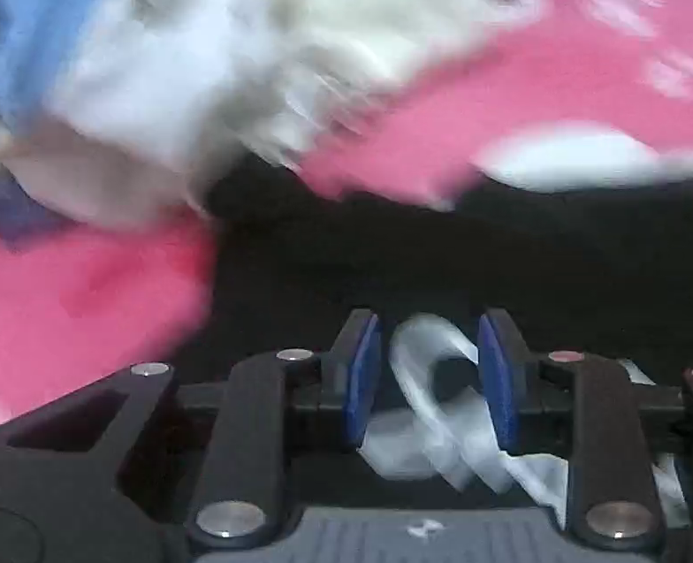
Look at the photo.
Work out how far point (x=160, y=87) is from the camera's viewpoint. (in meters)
around 0.435 m
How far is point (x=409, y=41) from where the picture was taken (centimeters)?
around 53.1 cm
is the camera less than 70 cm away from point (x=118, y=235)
yes
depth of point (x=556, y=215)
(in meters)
around 0.406 m
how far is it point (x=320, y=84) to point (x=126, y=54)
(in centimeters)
around 15.2 cm
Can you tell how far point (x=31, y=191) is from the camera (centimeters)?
around 51.8 cm
